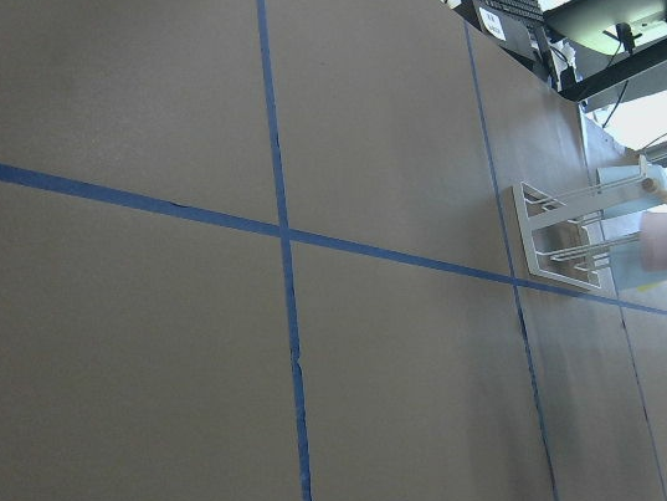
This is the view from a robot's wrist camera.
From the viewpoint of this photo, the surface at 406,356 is 21.0 in away.
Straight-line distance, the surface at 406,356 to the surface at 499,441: 6.7 in.
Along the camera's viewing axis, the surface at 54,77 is 14.0 in out.
